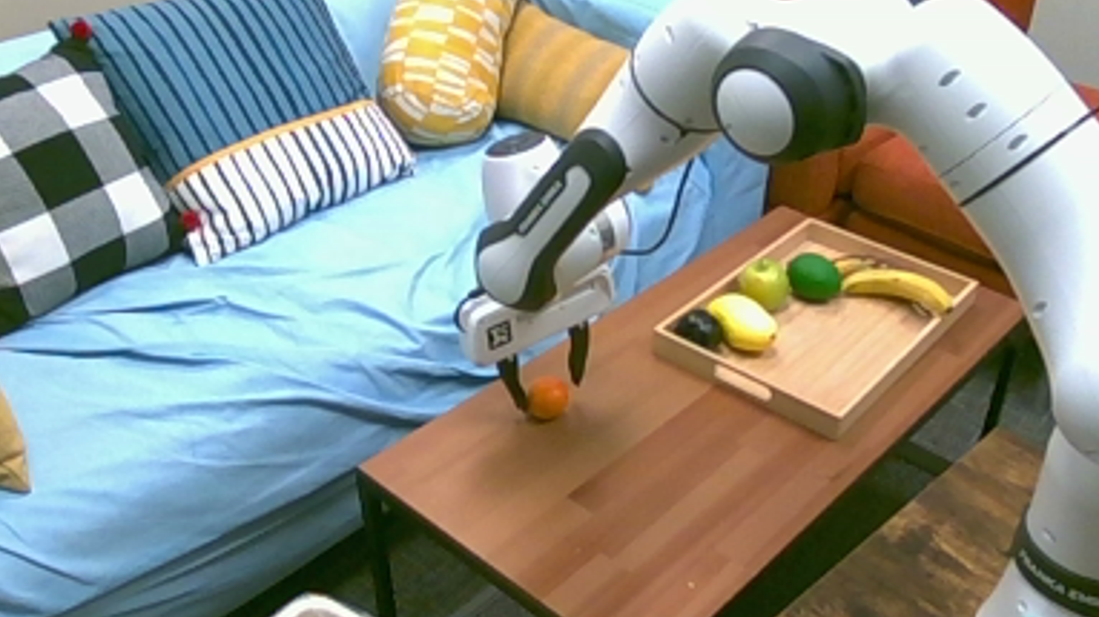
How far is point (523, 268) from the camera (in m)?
1.126
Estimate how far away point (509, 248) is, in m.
1.128
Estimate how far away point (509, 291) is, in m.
1.148
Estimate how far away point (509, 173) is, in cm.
120.8
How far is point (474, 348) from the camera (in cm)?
130.5
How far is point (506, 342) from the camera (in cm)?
132.7
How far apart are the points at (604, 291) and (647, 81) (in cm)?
41.9
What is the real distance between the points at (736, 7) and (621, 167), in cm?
17.6
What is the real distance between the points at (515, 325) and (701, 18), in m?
0.494
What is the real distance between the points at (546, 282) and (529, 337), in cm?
22.1
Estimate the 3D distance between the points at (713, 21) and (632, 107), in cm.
11.5
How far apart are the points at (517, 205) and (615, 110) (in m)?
0.238
